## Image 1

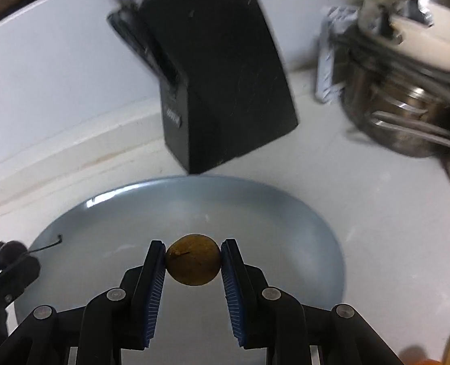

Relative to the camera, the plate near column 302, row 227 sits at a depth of 21.3 centimetres.
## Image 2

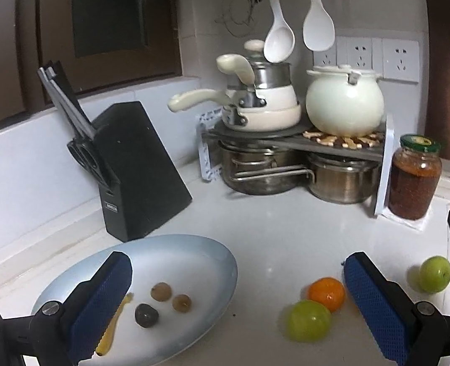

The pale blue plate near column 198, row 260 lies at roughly 37.2 centimetres from the camera.
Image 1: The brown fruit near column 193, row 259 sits 10.7 centimetres from the camera.
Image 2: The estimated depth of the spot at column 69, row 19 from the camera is 37.5 centimetres.
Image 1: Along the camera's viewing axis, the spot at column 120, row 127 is 31.5 centimetres out.
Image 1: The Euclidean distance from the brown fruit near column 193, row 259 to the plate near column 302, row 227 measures 13.5 centimetres.
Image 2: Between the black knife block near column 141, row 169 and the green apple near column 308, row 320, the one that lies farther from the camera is the black knife block.
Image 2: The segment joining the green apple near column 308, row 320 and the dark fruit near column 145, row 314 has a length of 18.1 centimetres.
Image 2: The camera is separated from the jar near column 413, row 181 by 35.3 centimetres.
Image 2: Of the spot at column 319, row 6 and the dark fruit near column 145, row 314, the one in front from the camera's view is the dark fruit near column 145, row 314.
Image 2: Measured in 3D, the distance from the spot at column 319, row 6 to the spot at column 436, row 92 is 28.6 centimetres.
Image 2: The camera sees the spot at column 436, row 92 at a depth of 35.8 centimetres.
